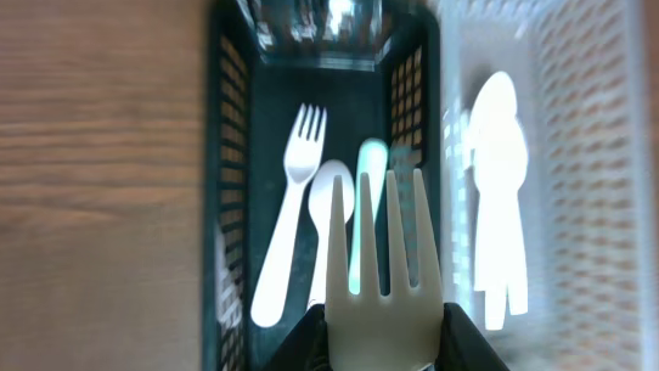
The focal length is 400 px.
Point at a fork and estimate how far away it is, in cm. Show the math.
Location: (308, 130)
Edges: (260, 326), (314, 108)
Size in the image = sqrt((314 - 260)**2 + (326 - 108)**2) = 225 px
Actual size ~ 16.1 cm
Distance = focal length * actual size / size in the image = 400 * 16.1 / 225 = 28.6 cm
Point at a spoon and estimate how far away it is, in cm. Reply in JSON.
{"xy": [321, 184], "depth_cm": 29.0}
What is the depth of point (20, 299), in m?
0.258
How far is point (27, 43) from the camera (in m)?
0.261
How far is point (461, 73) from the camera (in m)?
0.312
